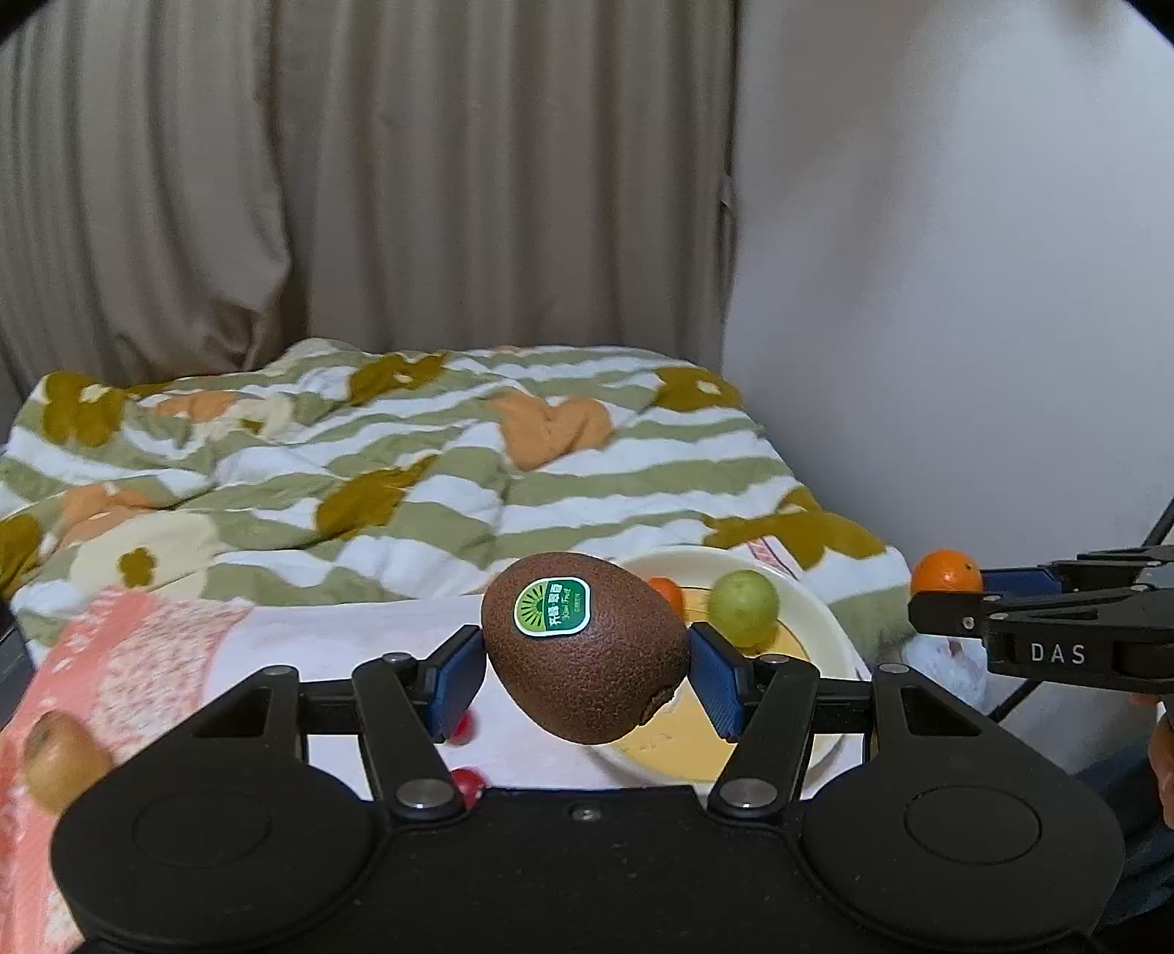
Can you measure the brown kiwi near x=593, y=684 to the cream plate near x=679, y=746? Roughly is fine.
21 centimetres.
Say the depth of the small orange fruit near x=943, y=571. Roughly is fine.
20 centimetres.
What width must the gripper clear to close on the brown kiwi near x=593, y=684? Roughly is fine.
6 centimetres.
Identify the one closer to the camera: the brown kiwi near x=593, y=684 or the cream plate near x=679, y=746.
The brown kiwi.
